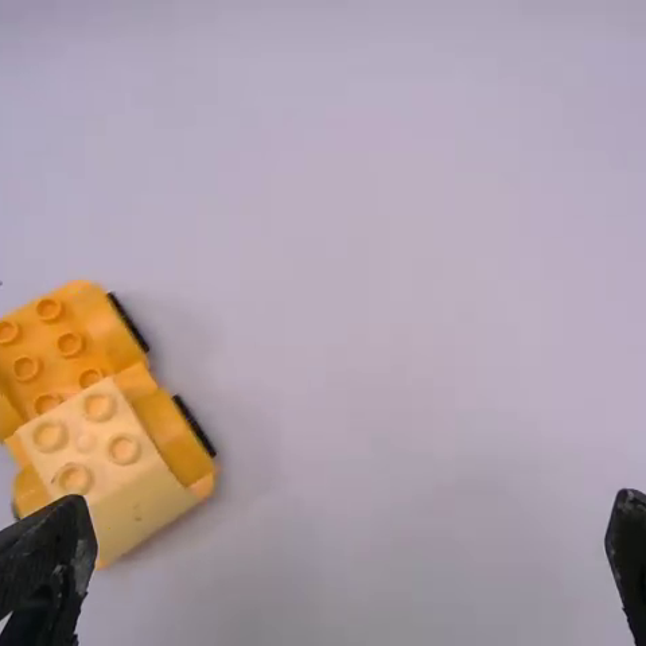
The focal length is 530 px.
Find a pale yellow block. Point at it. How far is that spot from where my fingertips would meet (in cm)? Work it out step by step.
Where the fingertips would meet: at (352, 522), depth ≈ 9.5 cm
Pale yellow block: at (92, 450), depth ≈ 15.9 cm
Forward = object depth - fingertip depth = 15.9 - 9.5 = 6.4 cm
Right of the fingertips ≈ -7.8 cm
Down from the fingertips ≈ 0.2 cm
Straight-line distance = √(forward² + right² + down²) = √(6.4² + (-7.8)² + 0.2²) = 10.1 cm
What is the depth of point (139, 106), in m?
0.252
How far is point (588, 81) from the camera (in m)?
0.300
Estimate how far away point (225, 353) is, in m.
0.215
